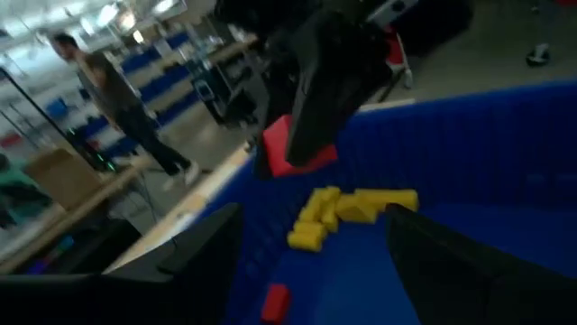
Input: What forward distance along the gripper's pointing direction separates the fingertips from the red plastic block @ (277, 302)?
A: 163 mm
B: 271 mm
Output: B
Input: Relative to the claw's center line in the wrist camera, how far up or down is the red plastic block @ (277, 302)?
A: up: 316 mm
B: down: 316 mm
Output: B
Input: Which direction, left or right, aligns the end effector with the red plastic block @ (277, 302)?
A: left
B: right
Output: A
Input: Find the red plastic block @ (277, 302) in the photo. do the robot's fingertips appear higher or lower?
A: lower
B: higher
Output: B
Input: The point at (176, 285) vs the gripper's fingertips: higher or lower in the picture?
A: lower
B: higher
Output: A
